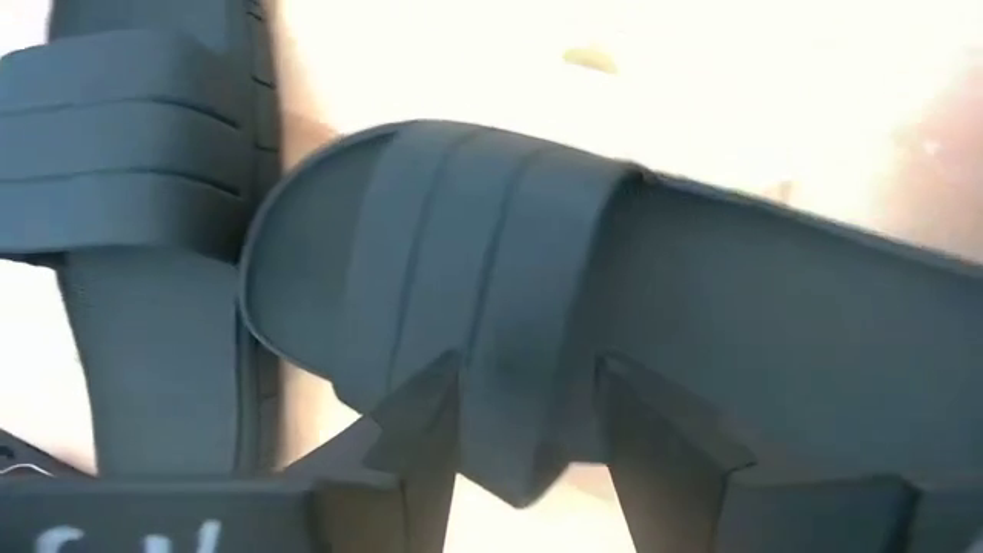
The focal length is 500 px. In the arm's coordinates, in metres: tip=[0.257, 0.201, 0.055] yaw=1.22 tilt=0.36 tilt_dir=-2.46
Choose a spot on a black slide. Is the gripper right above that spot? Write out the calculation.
Black slide: pixel (507, 307)
Going straight down, the gripper lands at: (543, 352)
Gap right in the picture ≈ -0.009 m
Gap up in the picture ≈ 0.010 m
Picture right, in the arm's axes = (cos(yaw), sin(yaw)) = (cos(1.22), sin(1.22)) = (0.344, 0.939)
Picture up, in the arm's axes = (-sin(yaw), cos(yaw)) = (-0.939, 0.344)
Move = gap right × picture right + gap up × picture up = -0.009 × (0.344, 0.939) + 0.010 × (-0.939, 0.344) = (-0.012, -0.005) m
Target = tip + move = (0.257, 0.201) + (-0.012, -0.005) = (0.245, 0.196) m
Distance to move = √((-0.012)² + (-0.005)²) = 0.013 m
Lined up (within 0.02 m)? 0.013 < 0.02, so yes
